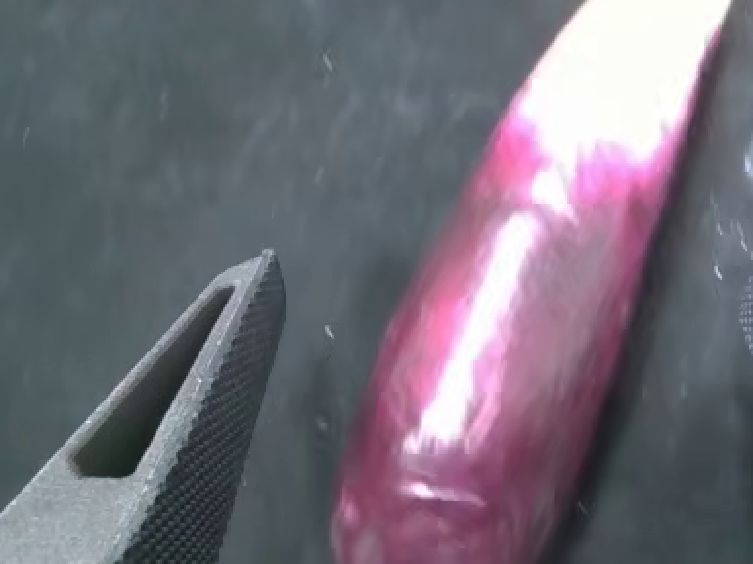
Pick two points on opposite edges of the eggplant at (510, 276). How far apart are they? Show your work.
Actual span ~ 3.8 cm
Opposite edges: (435, 251), (630, 316)
Apparent span = sqrt((630 - 435)**2 + (316 - 251)**2) = 206 px
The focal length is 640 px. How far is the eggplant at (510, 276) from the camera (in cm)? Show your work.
Distance = focal length * actual span / apparent span = 640 * 3.8 / 206 = 11.8 cm
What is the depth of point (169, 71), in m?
0.162
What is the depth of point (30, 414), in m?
0.151
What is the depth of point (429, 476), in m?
0.105
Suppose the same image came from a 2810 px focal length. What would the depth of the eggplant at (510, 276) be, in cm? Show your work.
Distance = focal length * actual span / apparent span = 2810 * 3.8 / 206 = 51.8 cm
